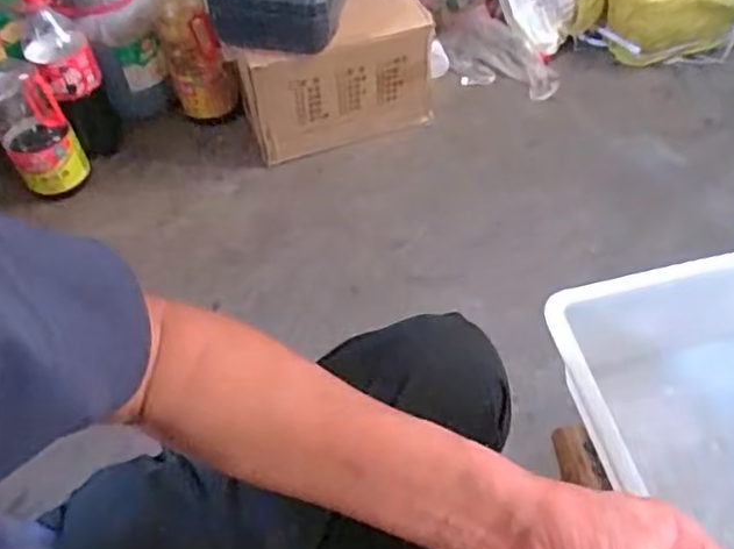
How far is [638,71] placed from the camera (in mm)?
1426

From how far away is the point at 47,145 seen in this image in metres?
1.18

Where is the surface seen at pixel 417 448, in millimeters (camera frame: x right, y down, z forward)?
(27, 90, 367)

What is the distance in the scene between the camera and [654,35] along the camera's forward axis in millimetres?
1354

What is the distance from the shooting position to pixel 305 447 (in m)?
0.39

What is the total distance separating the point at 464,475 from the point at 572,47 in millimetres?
1294

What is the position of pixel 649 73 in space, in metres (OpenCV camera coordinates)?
(0.588, -0.417, 1.412)

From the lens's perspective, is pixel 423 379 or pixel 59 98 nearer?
pixel 423 379

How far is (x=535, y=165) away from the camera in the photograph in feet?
4.29

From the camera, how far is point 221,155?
4.421 ft

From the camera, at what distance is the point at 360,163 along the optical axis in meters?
1.29

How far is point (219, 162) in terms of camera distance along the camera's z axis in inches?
52.72

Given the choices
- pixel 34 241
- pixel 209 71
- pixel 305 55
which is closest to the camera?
pixel 34 241

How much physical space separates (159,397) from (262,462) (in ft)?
0.22

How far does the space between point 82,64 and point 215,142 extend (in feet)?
0.88

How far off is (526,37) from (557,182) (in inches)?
12.42

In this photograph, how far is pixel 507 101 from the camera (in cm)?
138.4

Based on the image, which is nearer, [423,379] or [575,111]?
[423,379]

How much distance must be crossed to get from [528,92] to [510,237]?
0.34 meters

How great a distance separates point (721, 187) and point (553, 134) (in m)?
0.35

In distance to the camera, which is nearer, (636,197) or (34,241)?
(34,241)

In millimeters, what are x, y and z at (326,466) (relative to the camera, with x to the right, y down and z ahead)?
(-21, 103, 385)

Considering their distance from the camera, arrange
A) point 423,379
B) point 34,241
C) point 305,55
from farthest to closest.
point 305,55 > point 423,379 > point 34,241
